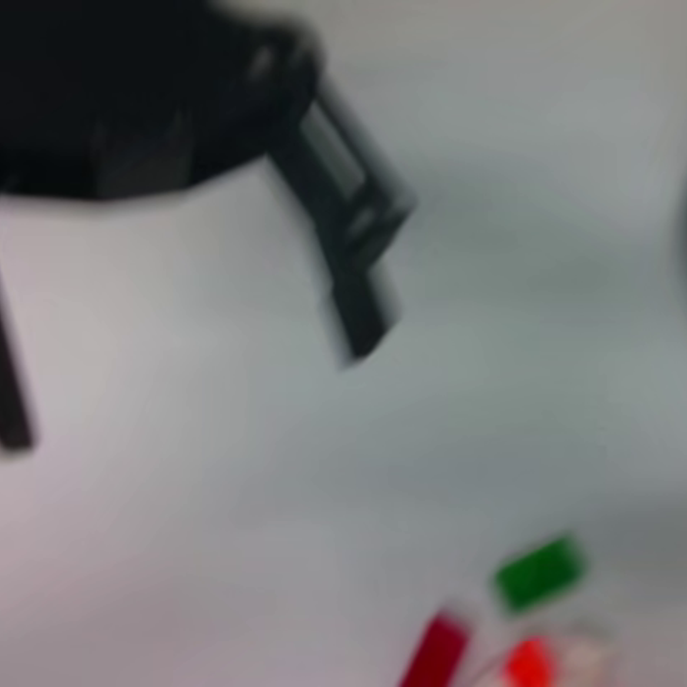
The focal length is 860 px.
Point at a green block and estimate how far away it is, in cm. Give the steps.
Position in the image: (538, 576)
Opposite edges: (500, 594), (581, 555)
Size in pixels = √((581 − 500)² + (594 − 555)²) = 90 px
Physical size ≈ 3.6 cm
Distance = focal length × physical size / size in pixels = 860 × 3.6 / 90 = 34.4 cm
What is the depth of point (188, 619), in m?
0.330
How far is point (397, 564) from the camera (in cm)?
34.0
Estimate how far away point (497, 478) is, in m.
0.358
